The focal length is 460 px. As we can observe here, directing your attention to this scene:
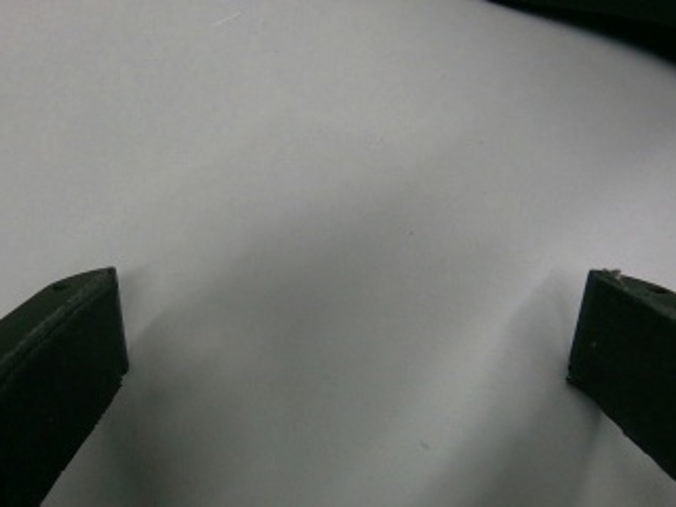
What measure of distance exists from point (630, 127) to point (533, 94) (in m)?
0.029

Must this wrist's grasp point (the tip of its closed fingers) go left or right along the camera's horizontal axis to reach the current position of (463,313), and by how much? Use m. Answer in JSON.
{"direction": "right", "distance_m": 0.028}

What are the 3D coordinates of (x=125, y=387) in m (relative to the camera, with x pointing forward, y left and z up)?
(0.092, 0.044, -0.028)

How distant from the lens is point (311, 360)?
106mm

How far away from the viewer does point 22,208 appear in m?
0.118

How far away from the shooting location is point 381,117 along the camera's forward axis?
135 millimetres

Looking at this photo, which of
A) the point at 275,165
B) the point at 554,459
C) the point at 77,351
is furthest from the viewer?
the point at 275,165

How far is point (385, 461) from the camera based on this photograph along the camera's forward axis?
0.323 ft

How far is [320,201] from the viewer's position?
0.403ft

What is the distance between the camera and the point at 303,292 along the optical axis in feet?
0.369

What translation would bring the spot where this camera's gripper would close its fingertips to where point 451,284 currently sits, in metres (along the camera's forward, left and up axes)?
(0.002, -0.026, 0.000)

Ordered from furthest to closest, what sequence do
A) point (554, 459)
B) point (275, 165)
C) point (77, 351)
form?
1. point (275, 165)
2. point (554, 459)
3. point (77, 351)

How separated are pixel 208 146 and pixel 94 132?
1.36 inches

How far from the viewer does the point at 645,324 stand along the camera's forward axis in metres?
0.076

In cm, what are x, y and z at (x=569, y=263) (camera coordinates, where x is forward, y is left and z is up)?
(11.9, -5.8, -0.2)

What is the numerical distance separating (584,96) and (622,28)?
0.111 feet

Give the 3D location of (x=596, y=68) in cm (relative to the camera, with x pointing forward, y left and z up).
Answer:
(14.7, -8.0, 5.7)

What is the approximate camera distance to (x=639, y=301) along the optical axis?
0.254 feet

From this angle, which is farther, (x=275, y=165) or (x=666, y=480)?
(x=275, y=165)

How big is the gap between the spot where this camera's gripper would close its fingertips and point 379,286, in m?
0.008

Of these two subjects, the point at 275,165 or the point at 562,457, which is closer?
the point at 562,457

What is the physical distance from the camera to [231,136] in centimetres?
13.0

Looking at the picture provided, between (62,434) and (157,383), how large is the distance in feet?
0.114

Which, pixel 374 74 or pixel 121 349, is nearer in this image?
pixel 121 349

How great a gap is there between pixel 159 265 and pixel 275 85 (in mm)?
65

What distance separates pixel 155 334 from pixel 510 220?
0.094 metres

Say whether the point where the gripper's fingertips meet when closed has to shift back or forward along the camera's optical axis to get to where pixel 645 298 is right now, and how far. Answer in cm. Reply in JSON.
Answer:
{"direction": "back", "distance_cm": 3.7}
